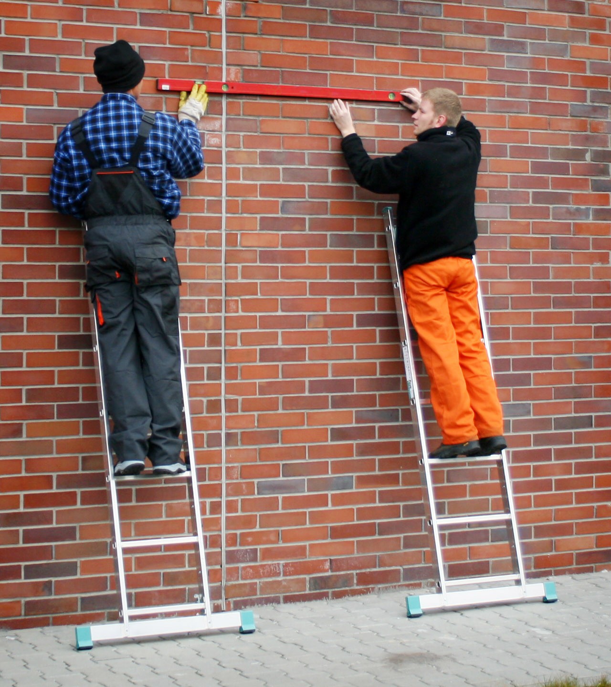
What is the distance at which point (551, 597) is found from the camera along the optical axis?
478cm

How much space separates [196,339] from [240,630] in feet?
4.58

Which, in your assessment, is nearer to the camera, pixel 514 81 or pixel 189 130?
pixel 189 130

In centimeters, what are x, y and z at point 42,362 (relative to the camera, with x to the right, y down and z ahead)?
(-124, 9, 449)

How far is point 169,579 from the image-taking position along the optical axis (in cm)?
466

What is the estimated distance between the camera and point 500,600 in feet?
15.4

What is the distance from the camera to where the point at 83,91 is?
4.54m

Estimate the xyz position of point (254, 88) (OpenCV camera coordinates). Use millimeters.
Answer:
(-255, -1278, 4801)

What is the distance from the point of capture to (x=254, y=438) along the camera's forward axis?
4.81m

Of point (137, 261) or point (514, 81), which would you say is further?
point (514, 81)

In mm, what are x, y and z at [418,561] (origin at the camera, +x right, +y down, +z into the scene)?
(600, 1158, 5082)

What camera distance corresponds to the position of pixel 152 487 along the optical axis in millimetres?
4648

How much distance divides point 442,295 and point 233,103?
1419 mm

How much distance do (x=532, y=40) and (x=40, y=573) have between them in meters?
3.84

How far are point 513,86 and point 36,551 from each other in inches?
138

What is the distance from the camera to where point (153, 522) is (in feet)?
15.2

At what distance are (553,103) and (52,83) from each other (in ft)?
8.99

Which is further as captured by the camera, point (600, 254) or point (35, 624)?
point (600, 254)

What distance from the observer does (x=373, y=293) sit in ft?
16.6

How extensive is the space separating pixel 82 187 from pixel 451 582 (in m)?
2.55

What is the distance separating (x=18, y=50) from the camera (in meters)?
4.45
